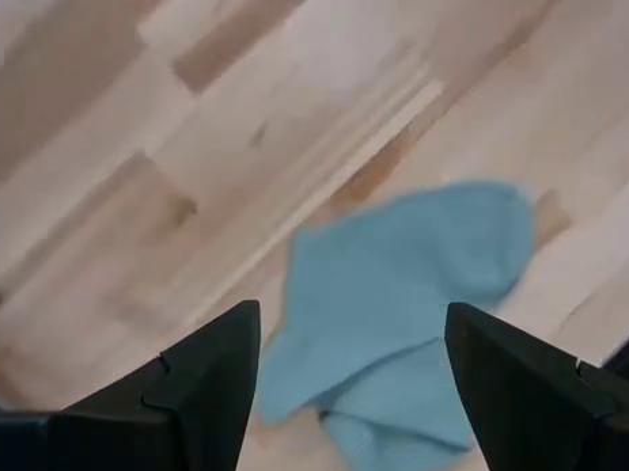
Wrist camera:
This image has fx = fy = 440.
Operator: Follow the gripper's pointing line: does it get within 40mm of the grey-blue cloth at (431, 251)?
Robot: Nope
Operator: Advance the TCP 200mm along its approach direction: would it remain short of the grey-blue cloth at (431, 251)?
Robot: Nope
